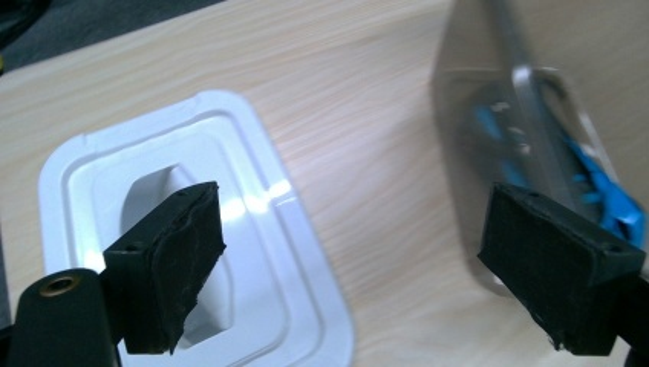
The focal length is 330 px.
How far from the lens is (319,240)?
0.237 m

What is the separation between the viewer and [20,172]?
0.259 m

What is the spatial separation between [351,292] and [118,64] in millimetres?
288

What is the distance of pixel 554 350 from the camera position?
20.9cm

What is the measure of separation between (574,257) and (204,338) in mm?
210

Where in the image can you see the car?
[605,190]

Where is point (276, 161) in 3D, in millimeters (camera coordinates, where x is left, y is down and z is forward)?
(38, -18, 259)

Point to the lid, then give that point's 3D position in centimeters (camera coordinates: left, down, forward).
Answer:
(253, 253), at (5.0, 4.9, 23.3)

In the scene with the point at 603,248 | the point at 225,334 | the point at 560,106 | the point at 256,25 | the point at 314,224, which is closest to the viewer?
the point at 603,248

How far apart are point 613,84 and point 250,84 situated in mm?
328

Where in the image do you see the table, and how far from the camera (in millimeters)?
(368,138), 271 millimeters

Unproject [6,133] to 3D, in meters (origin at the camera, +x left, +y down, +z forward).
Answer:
(0.263, -0.041, 0.273)

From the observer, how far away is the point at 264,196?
0.818ft

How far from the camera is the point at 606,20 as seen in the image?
33.4 cm

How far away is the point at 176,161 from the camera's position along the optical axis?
26.1cm

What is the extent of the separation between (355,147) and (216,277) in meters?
0.142

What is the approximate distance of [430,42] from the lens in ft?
1.036

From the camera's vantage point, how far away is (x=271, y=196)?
0.817 ft

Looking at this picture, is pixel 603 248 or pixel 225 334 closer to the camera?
pixel 603 248

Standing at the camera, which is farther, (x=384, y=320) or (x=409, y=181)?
(x=409, y=181)
